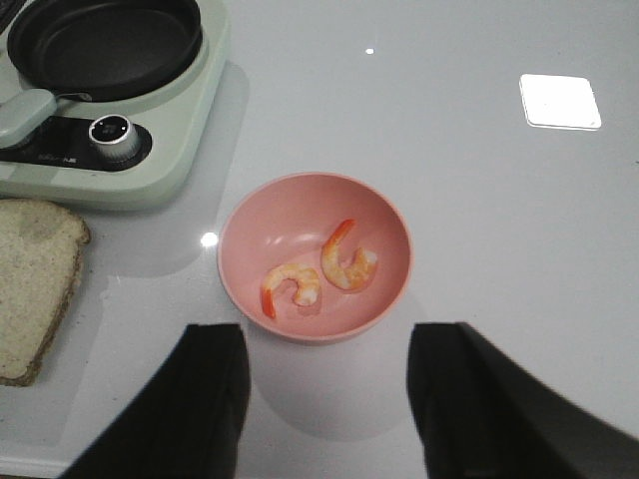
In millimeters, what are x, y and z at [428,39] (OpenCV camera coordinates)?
(116, -210, 544)

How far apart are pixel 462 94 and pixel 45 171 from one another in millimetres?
380

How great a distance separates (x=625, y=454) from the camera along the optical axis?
65 millimetres

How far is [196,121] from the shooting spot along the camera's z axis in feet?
1.293

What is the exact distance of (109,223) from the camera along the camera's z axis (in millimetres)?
406

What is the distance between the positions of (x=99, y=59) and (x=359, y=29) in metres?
0.276

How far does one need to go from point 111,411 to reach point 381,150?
0.302 m

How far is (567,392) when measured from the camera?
32.7 centimetres

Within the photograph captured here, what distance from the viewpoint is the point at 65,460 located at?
1.006 feet

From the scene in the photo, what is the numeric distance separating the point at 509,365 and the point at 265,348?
0.908 ft

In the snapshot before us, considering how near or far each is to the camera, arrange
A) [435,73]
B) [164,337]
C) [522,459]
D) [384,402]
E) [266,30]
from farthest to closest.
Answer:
[266,30] → [435,73] → [164,337] → [384,402] → [522,459]

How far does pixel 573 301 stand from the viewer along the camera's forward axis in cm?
36.5

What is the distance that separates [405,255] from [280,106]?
9.01 inches

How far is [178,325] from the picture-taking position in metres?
0.357

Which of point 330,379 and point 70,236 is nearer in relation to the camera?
point 330,379

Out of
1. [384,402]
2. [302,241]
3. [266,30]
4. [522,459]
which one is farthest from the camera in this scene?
[266,30]

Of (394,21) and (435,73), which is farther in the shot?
(394,21)

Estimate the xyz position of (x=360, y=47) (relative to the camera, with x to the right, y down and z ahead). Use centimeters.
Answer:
(4.1, -19.8, 53.5)

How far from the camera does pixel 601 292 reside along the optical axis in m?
0.369

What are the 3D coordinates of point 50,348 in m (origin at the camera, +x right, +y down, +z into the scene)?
(-0.193, 0.084, 0.348)

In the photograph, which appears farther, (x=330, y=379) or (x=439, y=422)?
(x=330, y=379)

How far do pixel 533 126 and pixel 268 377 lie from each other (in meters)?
0.339

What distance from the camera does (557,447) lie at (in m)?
0.066
